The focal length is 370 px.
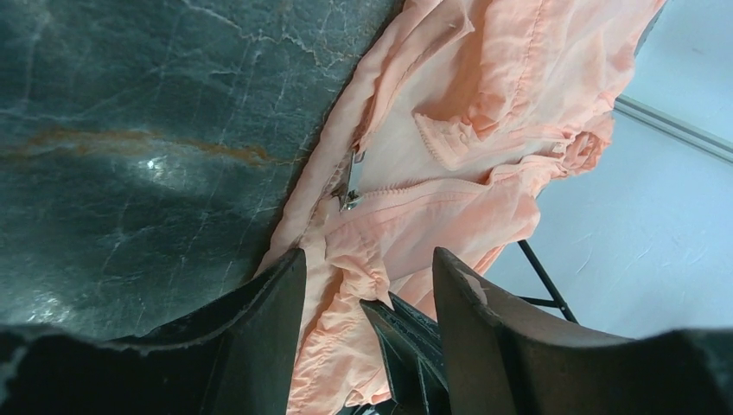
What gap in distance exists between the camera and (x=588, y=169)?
704mm

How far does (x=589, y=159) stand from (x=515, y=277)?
302 mm

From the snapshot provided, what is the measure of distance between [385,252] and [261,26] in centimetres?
13.2

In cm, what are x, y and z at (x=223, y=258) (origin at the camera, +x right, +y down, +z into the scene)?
(-4.7, 1.6, 11.8)

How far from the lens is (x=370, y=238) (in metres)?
0.171

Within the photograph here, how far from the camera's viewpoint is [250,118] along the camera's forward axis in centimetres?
9.4

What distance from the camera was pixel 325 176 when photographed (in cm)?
13.1

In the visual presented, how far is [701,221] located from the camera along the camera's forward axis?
77.3cm

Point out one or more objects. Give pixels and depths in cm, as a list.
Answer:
- metal zipper slider [350,186]: 14.7 cm

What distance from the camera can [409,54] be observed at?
0.123m

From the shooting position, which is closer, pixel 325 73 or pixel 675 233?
pixel 325 73

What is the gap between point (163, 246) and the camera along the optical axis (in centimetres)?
9.7

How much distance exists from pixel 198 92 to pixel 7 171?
3.5cm

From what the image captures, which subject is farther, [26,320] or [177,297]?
[177,297]

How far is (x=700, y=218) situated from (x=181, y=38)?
1012 mm

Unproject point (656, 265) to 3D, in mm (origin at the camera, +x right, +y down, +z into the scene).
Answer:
(600, 120, 781)

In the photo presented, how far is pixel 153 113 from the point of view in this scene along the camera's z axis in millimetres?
75

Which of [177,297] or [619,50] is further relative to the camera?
[619,50]
